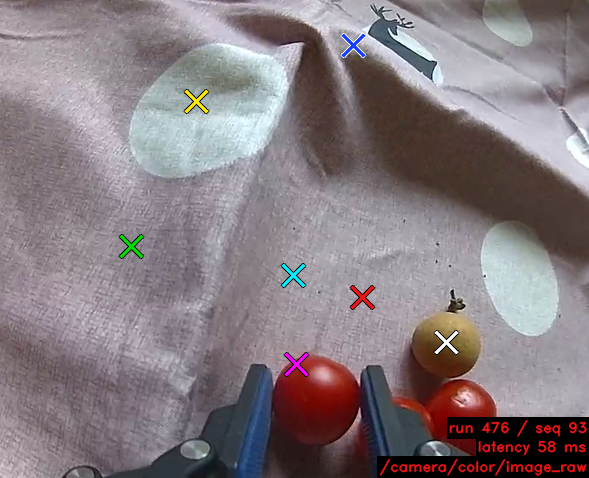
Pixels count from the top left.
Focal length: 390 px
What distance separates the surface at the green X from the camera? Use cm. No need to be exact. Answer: approx. 11 cm
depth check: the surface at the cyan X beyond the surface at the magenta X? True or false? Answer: true
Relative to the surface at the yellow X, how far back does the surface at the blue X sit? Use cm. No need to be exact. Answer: approx. 3 cm
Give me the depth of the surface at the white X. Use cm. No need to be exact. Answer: approx. 13 cm
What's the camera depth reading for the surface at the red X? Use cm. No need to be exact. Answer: approx. 15 cm
